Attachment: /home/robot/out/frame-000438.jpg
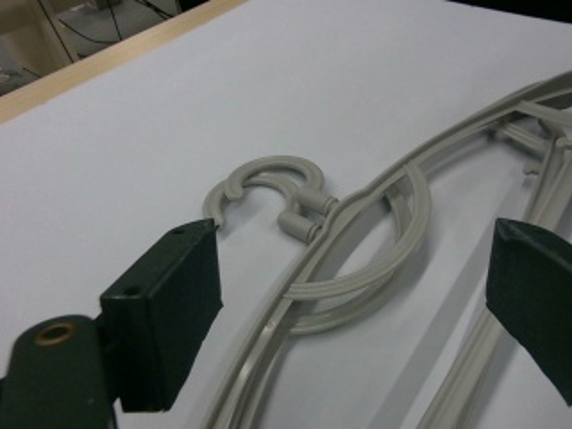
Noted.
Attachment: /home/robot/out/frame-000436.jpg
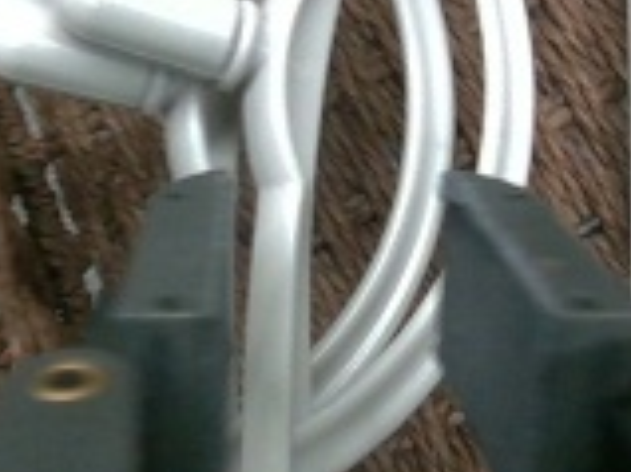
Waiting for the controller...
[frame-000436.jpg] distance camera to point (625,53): 19.6 cm
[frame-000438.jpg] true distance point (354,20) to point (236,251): 34.1 cm
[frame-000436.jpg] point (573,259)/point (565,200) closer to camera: point (573,259)
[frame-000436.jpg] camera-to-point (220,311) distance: 7.5 cm
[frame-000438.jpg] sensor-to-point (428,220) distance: 21.7 cm
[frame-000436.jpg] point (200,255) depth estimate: 8.5 cm
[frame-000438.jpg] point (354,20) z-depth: 44.4 cm
